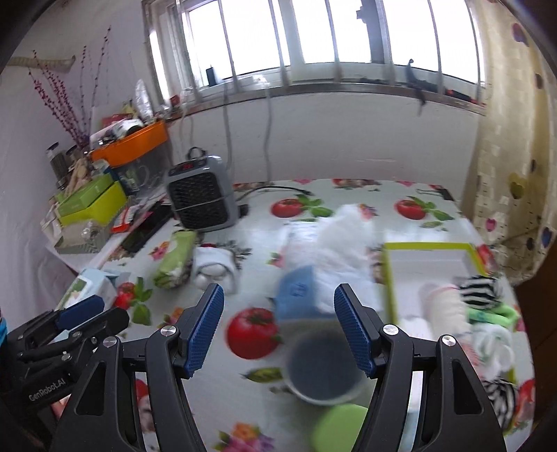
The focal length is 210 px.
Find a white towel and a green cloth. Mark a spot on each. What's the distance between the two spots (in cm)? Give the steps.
White towel: pixel (213, 264), depth ≈ 25.6 cm
Green cloth: pixel (174, 267), depth ≈ 27.7 cm
Difference in the image plane ≈ 6.7 cm
Depth difference = 27.7 - 25.6 = 2.1 cm
Total distance = sqrt(difference in the image plane^2 + depth difference^2) = sqrt(6.7^2 + 2.1^2) = 7.0 cm
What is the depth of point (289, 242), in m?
0.24
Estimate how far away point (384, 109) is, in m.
0.42
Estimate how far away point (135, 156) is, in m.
0.51
